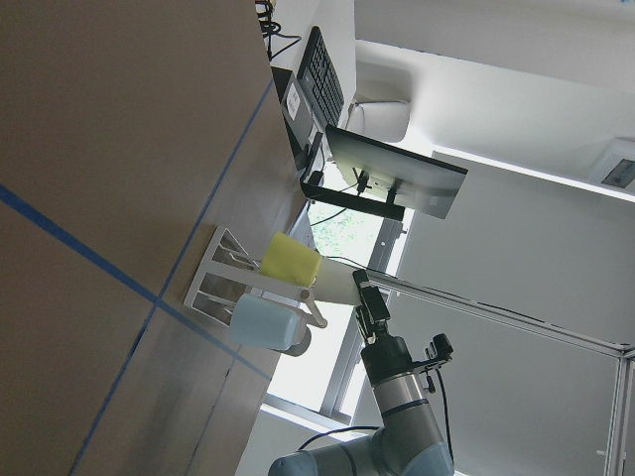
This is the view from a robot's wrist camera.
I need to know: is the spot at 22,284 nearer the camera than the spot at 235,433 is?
Yes.
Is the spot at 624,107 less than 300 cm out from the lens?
Yes.
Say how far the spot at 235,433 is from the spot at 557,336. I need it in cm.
Approx. 91.2 cm.
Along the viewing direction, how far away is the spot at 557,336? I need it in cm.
Approx. 129.5 cm.
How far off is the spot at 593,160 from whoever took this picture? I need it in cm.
Approx. 247.2 cm.
